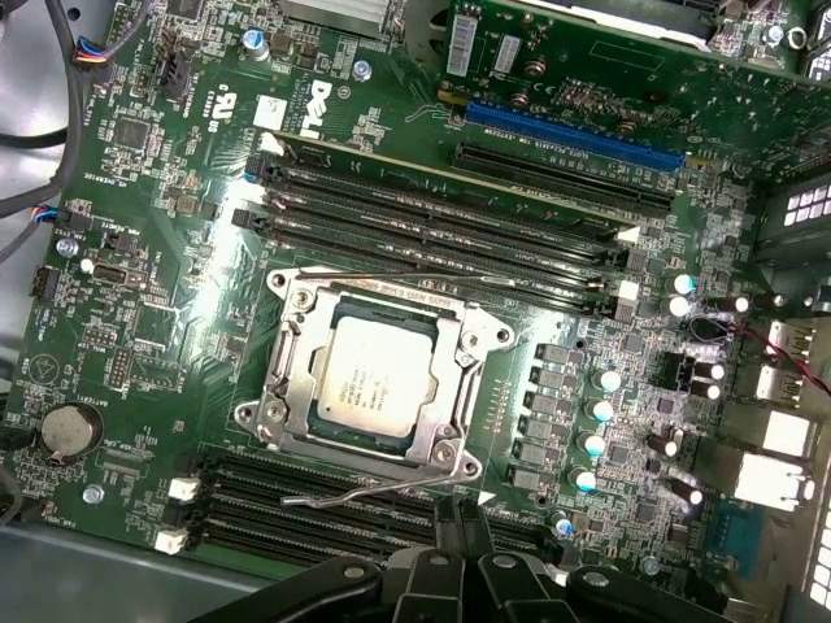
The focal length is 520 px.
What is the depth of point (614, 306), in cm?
19.3
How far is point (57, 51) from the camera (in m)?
0.221
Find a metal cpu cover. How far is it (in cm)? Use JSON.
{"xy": [379, 360], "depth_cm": 20.1}
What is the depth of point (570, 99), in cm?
17.8
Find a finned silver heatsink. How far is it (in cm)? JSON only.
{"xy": [368, 18], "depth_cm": 20.1}
